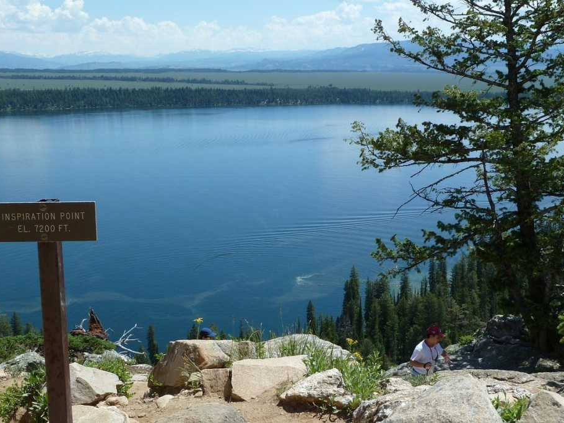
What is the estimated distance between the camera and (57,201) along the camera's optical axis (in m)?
3.98

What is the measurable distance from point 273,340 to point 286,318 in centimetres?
2494

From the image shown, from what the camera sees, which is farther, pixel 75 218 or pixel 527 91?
pixel 527 91

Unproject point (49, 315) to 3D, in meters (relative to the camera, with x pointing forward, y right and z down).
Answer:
(4.01, -1.48, 0.66)

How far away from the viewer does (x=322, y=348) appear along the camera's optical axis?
5.87 m

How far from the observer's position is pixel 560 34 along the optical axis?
34.1 feet

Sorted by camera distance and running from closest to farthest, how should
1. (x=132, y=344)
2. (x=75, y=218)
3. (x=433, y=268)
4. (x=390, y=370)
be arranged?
(x=75, y=218), (x=390, y=370), (x=132, y=344), (x=433, y=268)

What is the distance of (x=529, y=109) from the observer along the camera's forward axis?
10546 millimetres

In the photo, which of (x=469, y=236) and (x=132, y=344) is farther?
(x=132, y=344)

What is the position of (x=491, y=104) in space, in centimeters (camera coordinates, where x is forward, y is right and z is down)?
(1032, 348, -177)

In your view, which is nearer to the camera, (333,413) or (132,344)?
(333,413)

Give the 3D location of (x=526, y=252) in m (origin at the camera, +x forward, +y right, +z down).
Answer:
(10.17, 4.01, 0.67)

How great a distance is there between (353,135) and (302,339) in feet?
228

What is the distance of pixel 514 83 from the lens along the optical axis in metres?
10.7

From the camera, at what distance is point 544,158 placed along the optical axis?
396 inches

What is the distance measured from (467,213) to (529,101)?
2151mm

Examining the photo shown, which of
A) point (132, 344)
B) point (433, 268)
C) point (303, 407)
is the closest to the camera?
point (303, 407)

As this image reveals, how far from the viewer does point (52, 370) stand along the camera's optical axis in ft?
13.4

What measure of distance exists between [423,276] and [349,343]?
138 feet

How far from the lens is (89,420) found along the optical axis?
4.56m

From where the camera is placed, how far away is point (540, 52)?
10.5 metres

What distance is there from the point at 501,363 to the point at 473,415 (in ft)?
24.0

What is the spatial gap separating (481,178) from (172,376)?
724 centimetres
